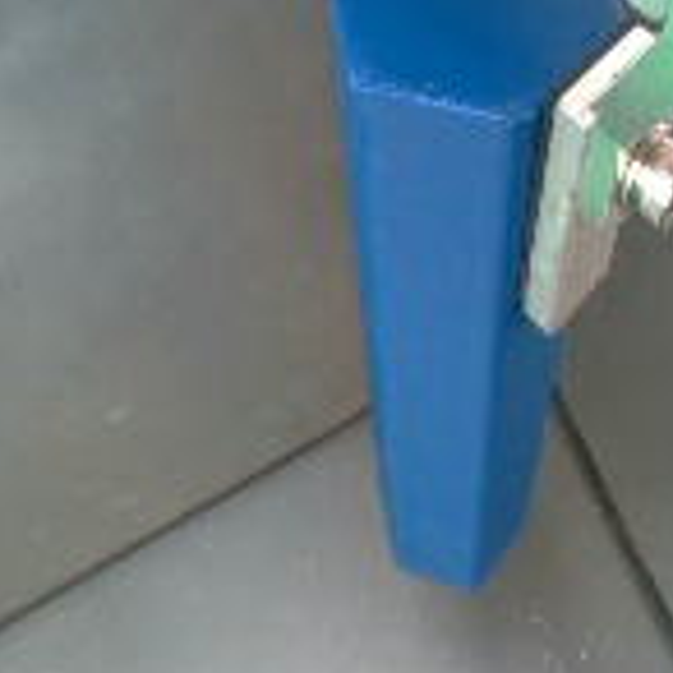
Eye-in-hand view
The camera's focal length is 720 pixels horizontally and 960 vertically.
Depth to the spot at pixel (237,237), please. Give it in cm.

Approximately 35.1 centimetres.

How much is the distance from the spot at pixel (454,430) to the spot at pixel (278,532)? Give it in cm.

Roughly 22.1 centimetres.

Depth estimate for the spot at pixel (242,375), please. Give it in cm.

It's roughly 36.5 centimetres from the lens.

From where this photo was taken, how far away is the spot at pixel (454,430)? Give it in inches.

Close to 6.5 inches.

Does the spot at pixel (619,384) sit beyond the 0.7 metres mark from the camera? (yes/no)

no

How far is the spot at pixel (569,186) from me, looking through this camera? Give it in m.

The spot at pixel (569,186) sits about 0.110 metres away.

